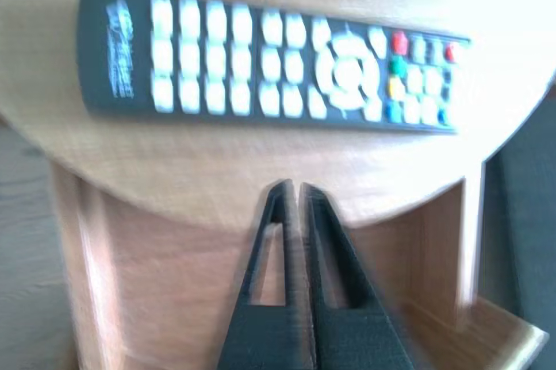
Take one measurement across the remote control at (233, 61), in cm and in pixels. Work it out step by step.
Physical size ≈ 18.0 cm
Edge pixels: (78, 48), (455, 81)
Apparent size = √((455 - 78)² + (81 - 48)²) = 378 px
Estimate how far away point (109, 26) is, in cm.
14.7
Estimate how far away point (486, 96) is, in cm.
22.1
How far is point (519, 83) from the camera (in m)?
0.226
